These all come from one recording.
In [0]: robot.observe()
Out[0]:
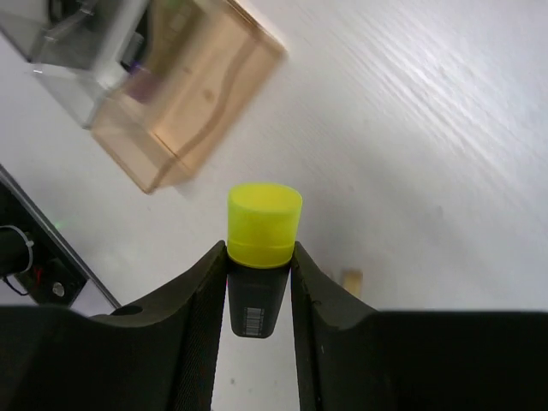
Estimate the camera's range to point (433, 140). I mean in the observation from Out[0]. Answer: Point (433, 140) sits about 0.257 m away.
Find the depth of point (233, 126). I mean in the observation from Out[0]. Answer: Approximately 0.314 m.
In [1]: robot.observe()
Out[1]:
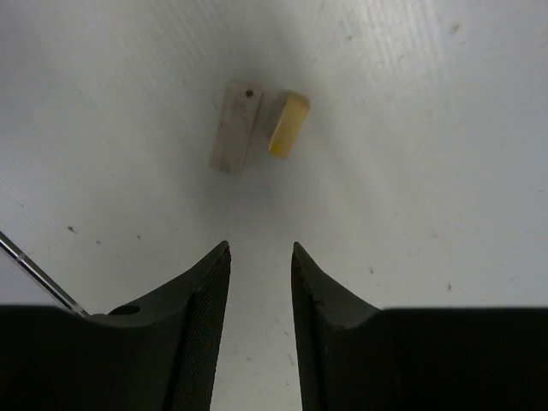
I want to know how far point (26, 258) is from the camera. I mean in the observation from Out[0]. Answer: Estimated at 0.424 m.
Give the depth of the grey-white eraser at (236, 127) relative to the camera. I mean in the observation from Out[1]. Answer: Maybe 0.194 m.
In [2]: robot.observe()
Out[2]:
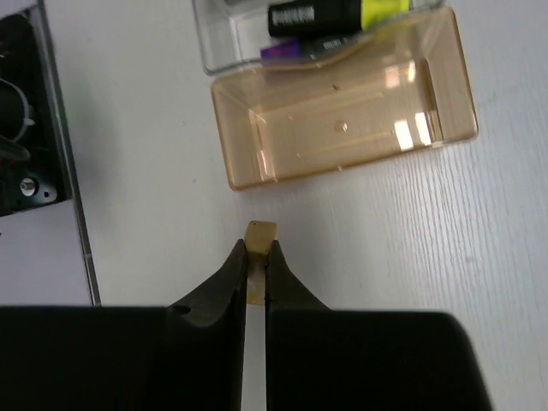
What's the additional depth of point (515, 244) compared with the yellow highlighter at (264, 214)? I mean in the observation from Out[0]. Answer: It's 0.135 m deeper.
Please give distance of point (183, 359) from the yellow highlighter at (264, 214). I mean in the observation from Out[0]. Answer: Looks like 0.053 m.
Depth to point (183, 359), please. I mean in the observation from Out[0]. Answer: 0.081 m, roughly.
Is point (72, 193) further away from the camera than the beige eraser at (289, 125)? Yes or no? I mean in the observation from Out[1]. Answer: yes
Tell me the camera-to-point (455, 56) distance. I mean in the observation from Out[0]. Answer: Its depth is about 0.241 m.
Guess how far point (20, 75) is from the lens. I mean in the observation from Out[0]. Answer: I'd say 0.401 m.
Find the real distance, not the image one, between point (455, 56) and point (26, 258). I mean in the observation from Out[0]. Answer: Close to 0.514 m.
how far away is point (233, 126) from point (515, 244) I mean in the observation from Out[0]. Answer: roughly 0.252 m
